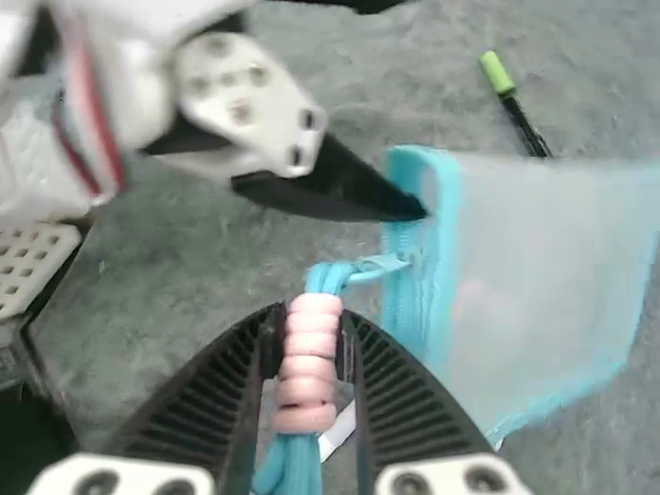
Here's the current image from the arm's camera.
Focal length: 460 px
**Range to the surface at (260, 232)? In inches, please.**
around 10.8 in

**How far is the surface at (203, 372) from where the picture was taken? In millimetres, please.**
around 100 mm

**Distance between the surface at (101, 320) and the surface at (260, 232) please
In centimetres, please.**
around 9.9 cm

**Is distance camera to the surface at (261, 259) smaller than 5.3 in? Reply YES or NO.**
NO

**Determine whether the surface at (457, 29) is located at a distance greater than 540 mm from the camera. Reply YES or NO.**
NO

